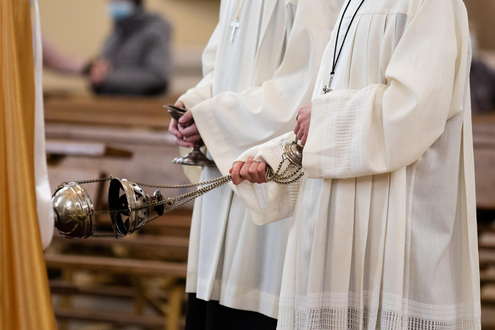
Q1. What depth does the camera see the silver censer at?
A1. 174 centimeters

